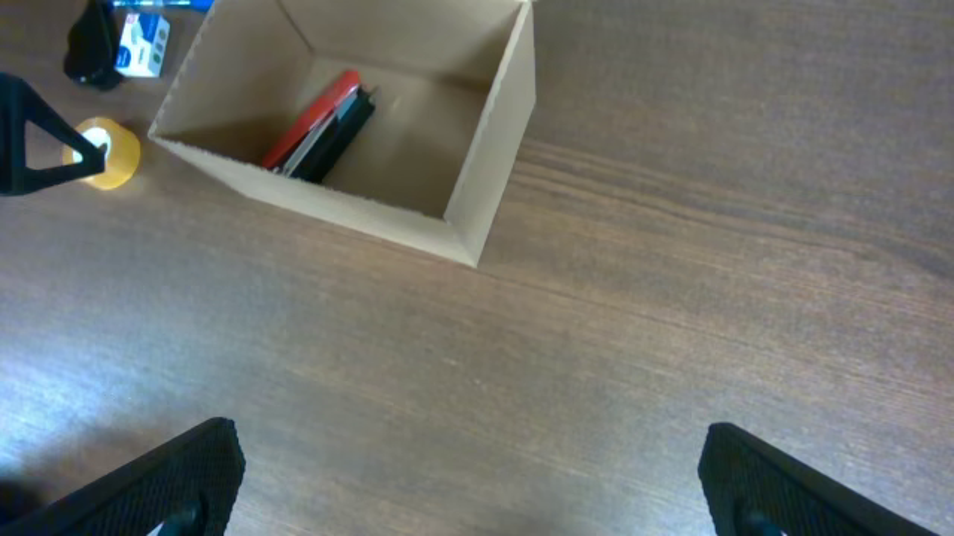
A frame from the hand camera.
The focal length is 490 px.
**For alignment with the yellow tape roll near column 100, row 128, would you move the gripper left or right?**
left

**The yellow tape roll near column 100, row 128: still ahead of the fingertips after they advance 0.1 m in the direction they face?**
yes

